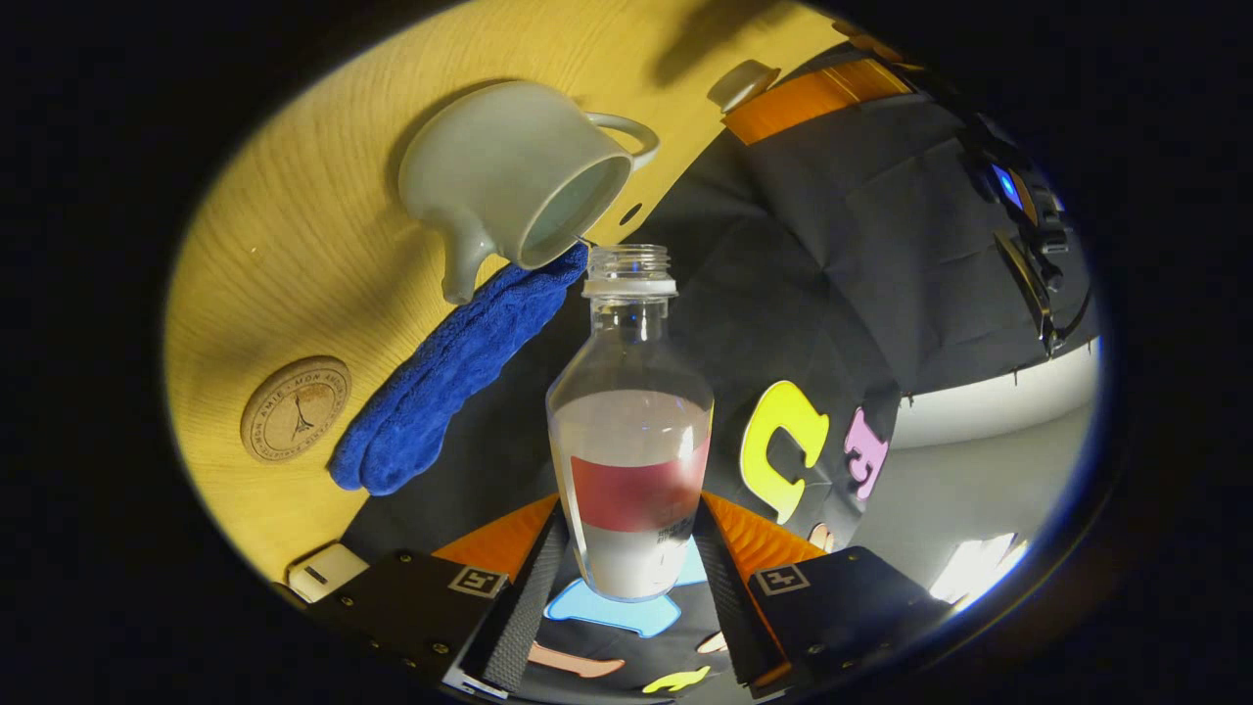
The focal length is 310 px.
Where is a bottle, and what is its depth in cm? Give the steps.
Position in the image: (628, 395)
Edge pixels: (548, 423), (710, 423)
Apparent size = 710 - 548 = 162 px
Physical size ≈ 5.0 cm
Distance from the camera = focal length · physical size / apparent size = 310 · 5.0 / 162 = 9.6 cm
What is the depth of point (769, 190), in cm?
55.7
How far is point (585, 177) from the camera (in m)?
0.113
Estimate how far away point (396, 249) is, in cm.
11.7
